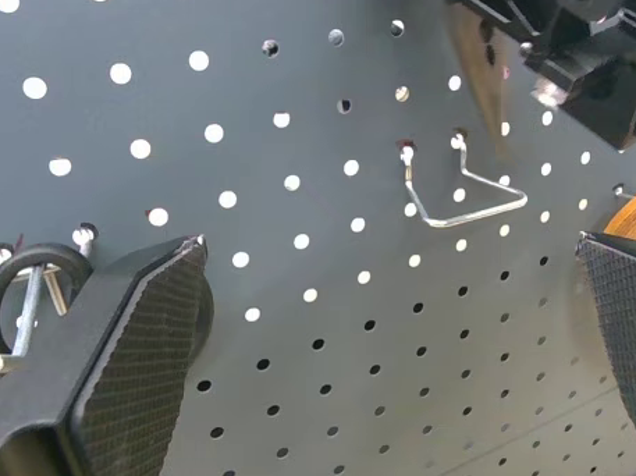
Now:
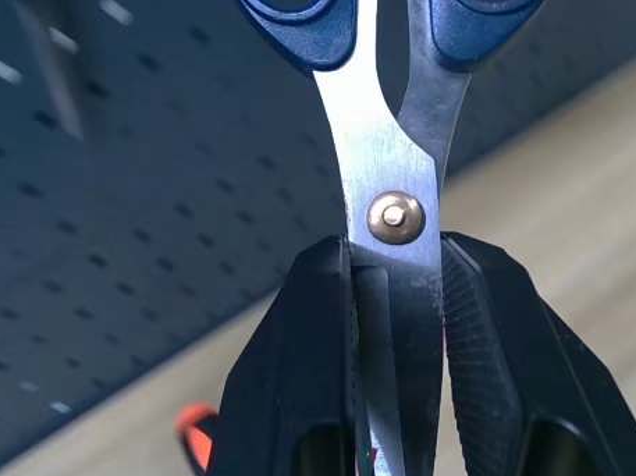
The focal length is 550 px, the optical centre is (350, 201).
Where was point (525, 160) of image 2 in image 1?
out of view
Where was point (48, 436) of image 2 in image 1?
out of view
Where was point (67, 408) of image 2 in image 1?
out of view
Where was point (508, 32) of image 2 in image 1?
moved
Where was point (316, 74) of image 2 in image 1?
moved
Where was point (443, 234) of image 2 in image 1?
on the gripper
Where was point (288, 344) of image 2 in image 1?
on the gripper
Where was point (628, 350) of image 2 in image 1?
out of view
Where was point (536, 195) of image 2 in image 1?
out of view
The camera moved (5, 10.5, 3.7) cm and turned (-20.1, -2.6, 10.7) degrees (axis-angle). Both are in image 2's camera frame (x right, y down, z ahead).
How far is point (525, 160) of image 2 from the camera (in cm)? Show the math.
Same point in image 1: out of view, so can't triangulate
Estimated depth ≈ 32.9 cm
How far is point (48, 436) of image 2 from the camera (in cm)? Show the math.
Same point in image 1: out of view, so can't triangulate
Estimated depth ≈ 32.3 cm
